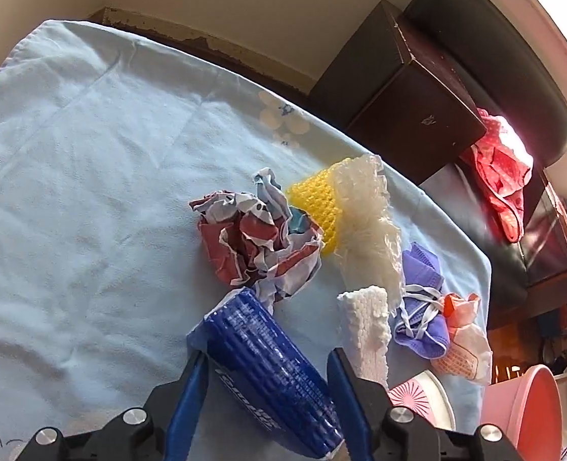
depth order point (299, 223) vs point (529, 348) - farther: Point (529, 348)
depth margin point (196, 220) over point (278, 448): 4.2 cm
point (491, 200) depth estimate: 71.3 cm
